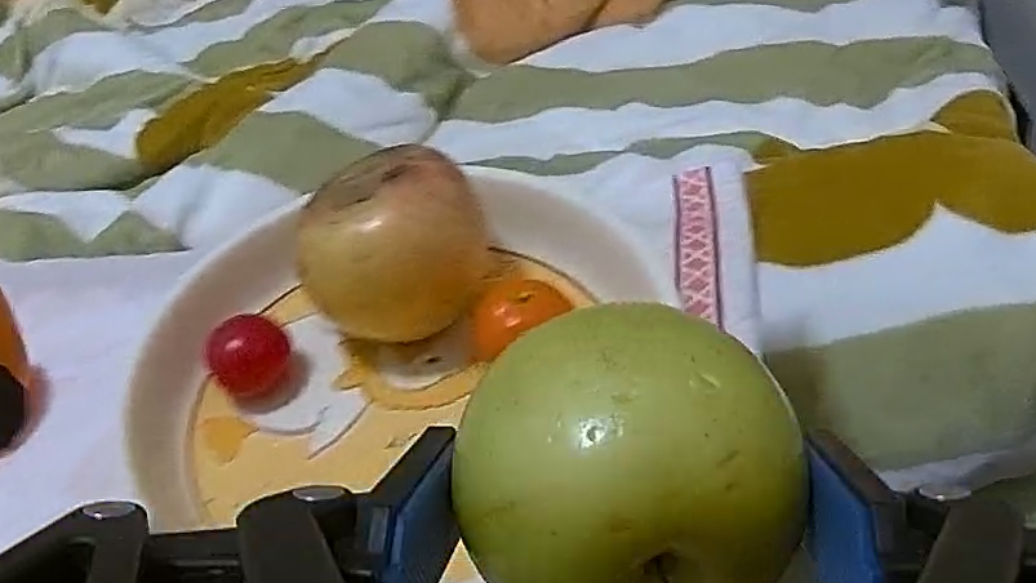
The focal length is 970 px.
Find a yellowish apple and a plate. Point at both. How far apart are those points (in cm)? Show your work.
Yellowish apple: at (392, 256), depth ≈ 31.4 cm
Plate: at (165, 381), depth ≈ 32.2 cm
Difference in the image plane ≈ 10.3 cm
Depth difference = 32.2 - 31.4 = 0.8 cm
Straight-line distance = √(difference in the image plane² + depth difference²) = √(10.3² + 0.8²) = 10.3 cm
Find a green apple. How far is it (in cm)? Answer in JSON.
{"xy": [631, 474], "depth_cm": 11.3}
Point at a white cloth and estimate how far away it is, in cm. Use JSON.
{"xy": [92, 317], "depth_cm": 38.3}
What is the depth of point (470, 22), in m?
0.86
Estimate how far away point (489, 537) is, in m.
0.12
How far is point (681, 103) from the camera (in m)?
0.79
